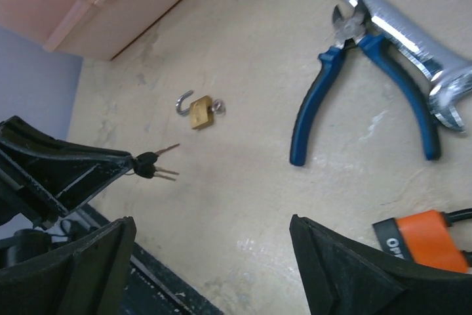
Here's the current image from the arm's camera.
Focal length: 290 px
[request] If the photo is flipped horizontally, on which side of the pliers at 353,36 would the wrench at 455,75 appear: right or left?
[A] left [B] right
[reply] [A]
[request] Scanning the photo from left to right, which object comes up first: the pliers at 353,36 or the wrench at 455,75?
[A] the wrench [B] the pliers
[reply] [B]
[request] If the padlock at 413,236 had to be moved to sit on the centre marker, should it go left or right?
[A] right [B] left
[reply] [B]
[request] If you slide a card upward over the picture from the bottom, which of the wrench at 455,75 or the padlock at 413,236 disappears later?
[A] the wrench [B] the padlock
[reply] [A]
